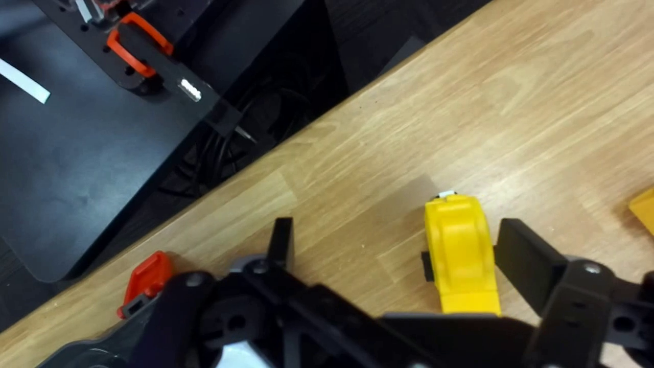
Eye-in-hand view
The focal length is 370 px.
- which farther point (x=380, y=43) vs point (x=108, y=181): point (x=380, y=43)
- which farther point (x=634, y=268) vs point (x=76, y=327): point (x=76, y=327)
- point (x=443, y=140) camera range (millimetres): 221
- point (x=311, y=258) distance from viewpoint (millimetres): 225
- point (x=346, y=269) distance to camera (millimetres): 221
